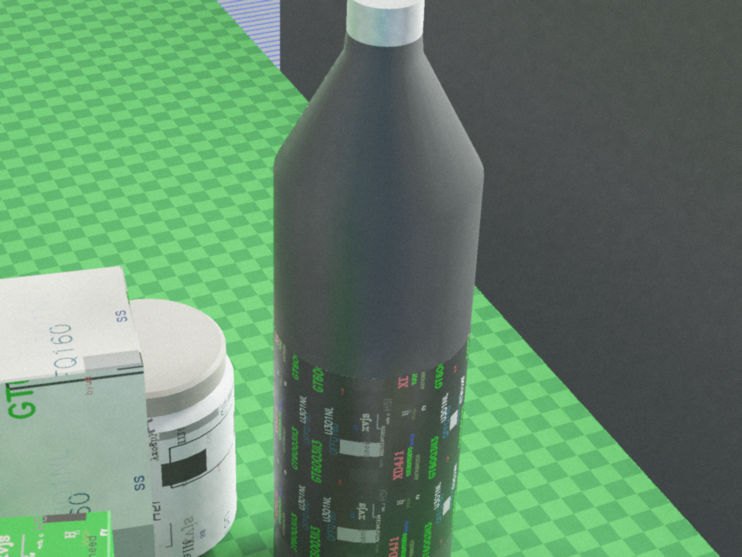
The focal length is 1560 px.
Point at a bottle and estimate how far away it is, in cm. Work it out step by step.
Location: (372, 300)
Endpoints: (273, 278), (474, 278)
Size in the image = 474 - 273 = 201 px
Physical size: about 8.5 cm
Depth = focal length * physical size / size in the image = 1560 * 8.5 / 201 = 66.0 cm
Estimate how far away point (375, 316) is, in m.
0.638
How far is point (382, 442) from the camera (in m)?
0.677
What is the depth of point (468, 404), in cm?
89.1
